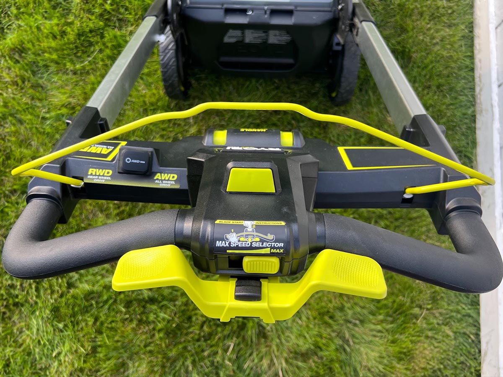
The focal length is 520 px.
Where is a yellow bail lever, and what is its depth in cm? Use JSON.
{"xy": [272, 291], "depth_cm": 58.4}
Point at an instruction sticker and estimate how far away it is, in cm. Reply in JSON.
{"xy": [250, 236], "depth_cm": 56.1}
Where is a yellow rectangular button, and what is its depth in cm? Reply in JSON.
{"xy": [251, 180], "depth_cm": 61.5}
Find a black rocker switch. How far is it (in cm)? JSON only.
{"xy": [135, 160], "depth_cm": 71.5}
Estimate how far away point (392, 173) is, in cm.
72.3
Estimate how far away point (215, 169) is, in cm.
64.6
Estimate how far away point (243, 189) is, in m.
0.61
